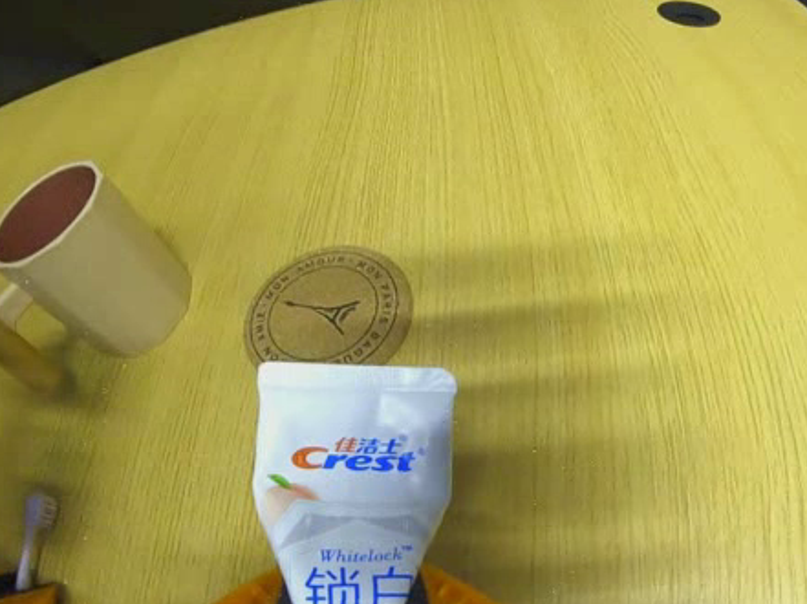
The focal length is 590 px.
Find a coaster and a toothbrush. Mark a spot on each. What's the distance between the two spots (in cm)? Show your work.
Coaster: at (332, 308), depth: about 30.5 cm
Toothbrush: at (32, 544), depth: about 26.9 cm
Difference in the image plane: about 21.7 cm
Depth difference = 30.5 - 26.9 = 3.6 cm
Total distance = sqrt(difference in the image plane^2 + depth difference^2) = sqrt(21.7^2 + 3.6^2) = 22.0 cm
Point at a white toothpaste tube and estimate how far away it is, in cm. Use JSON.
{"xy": [354, 491], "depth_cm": 13.2}
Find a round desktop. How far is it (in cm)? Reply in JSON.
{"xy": [712, 379], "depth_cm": 21.5}
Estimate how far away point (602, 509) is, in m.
0.203
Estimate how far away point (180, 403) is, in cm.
30.2
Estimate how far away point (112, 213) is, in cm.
27.8
